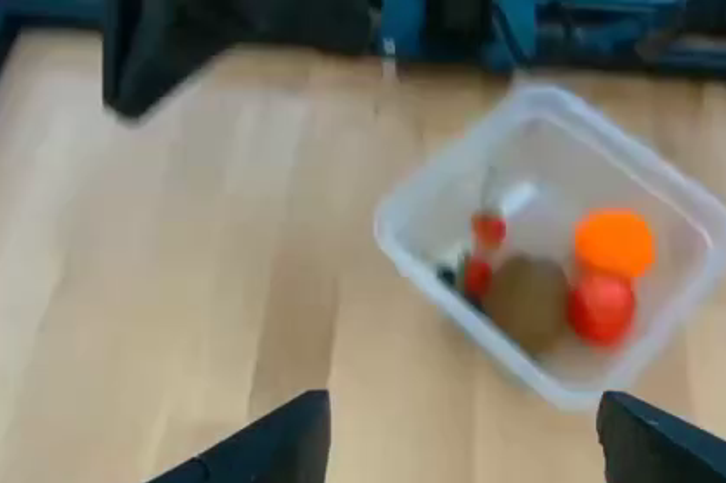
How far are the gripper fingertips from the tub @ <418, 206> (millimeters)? Around 247 mm
